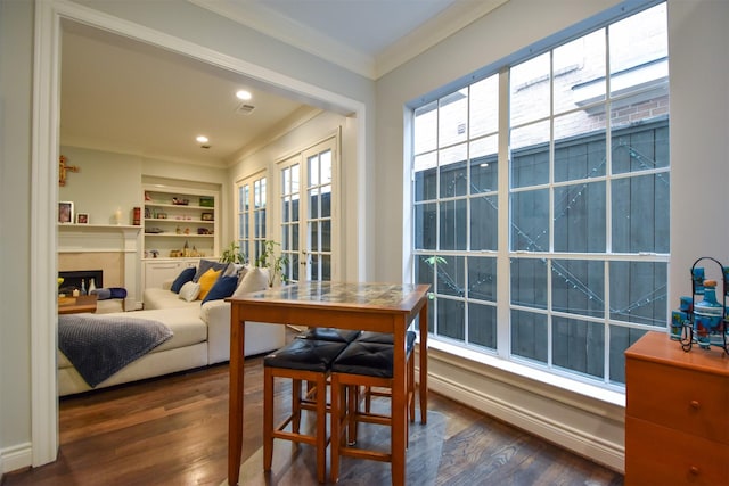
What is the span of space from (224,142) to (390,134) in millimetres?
3433

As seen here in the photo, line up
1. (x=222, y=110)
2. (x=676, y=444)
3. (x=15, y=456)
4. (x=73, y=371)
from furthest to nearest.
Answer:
(x=222, y=110)
(x=73, y=371)
(x=15, y=456)
(x=676, y=444)

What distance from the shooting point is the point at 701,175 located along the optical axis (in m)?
1.38

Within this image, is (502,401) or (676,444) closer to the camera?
(676,444)

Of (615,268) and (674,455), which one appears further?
(615,268)

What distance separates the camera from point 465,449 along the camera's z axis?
1751 millimetres

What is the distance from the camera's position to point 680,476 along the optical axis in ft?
3.68

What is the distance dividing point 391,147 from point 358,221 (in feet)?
2.32

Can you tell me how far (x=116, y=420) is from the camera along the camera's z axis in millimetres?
2074

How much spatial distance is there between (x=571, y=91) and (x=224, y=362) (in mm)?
3398

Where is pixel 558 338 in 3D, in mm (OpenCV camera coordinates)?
(1164, 574, 1974)

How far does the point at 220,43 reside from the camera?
215cm

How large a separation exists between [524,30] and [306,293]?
1986 mm

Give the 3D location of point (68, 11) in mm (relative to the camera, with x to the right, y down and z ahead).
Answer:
(-1501, -1174, 1672)

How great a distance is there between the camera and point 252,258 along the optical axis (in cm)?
542

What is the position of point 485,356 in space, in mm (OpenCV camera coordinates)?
(821, 771, 2229)

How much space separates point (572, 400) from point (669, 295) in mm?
706

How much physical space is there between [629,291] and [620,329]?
0.68 feet

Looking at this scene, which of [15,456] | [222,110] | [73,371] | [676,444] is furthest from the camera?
[222,110]

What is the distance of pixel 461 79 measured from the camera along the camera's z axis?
2.33 meters

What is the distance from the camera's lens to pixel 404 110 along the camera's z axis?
9.07ft

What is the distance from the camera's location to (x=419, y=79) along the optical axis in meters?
2.60

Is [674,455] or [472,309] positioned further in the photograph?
[472,309]
